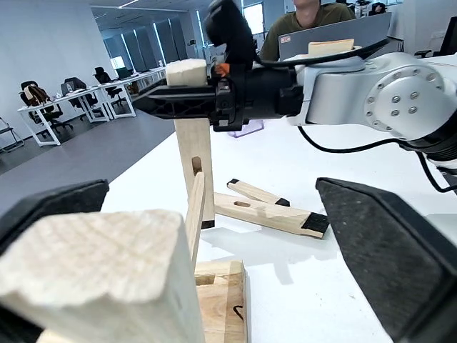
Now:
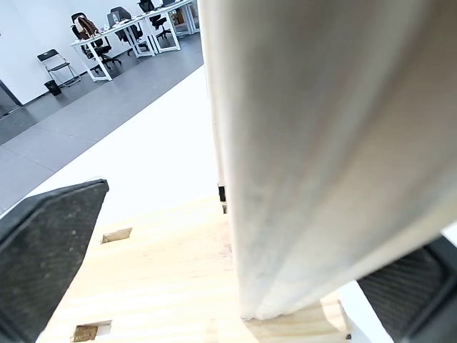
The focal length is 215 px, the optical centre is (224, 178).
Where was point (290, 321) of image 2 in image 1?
out of view
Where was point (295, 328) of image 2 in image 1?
out of view
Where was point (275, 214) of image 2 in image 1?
out of view
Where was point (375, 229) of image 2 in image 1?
out of view
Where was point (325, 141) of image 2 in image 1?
out of view
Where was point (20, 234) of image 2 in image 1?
on the gripper
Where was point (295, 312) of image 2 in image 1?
out of view
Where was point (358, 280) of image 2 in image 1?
out of view
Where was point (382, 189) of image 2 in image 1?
out of view
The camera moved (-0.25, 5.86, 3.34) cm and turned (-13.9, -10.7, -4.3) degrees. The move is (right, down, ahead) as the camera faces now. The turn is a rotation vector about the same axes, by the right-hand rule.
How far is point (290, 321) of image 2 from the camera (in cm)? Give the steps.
Same point in image 1: out of view, so can't triangulate
Depth ≈ 11.4 cm
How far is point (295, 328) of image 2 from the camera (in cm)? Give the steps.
Same point in image 1: out of view, so can't triangulate
Depth ≈ 11.2 cm
